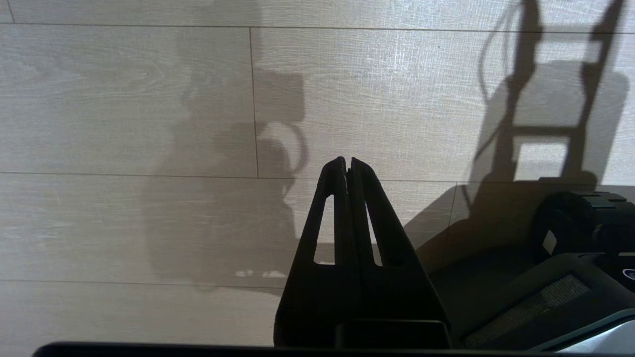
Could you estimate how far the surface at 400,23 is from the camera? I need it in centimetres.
38.1cm
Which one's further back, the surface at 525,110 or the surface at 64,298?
The surface at 64,298
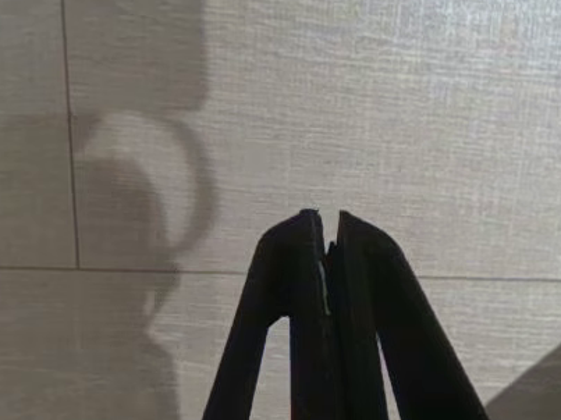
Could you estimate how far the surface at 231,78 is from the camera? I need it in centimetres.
42.7cm
